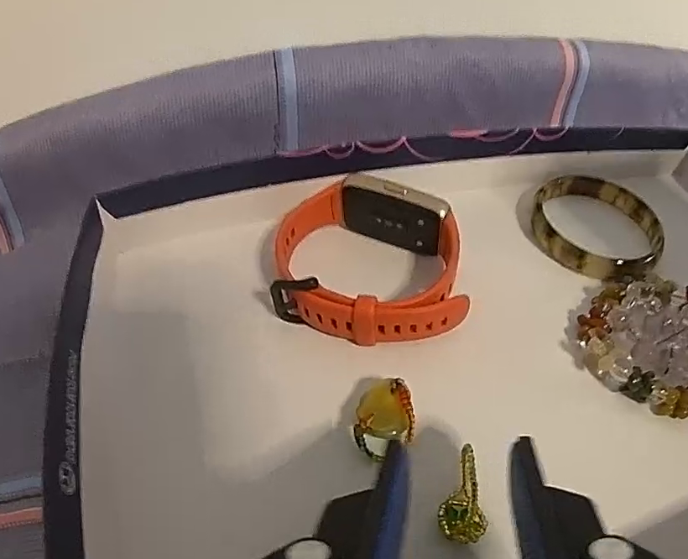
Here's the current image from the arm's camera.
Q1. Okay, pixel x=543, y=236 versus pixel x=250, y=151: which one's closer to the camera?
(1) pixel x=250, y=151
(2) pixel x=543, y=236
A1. 2

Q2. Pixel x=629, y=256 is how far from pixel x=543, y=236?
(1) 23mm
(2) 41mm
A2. 2

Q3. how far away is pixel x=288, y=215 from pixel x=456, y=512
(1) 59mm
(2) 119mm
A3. 2

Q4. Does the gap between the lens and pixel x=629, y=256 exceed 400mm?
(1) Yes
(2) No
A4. 2

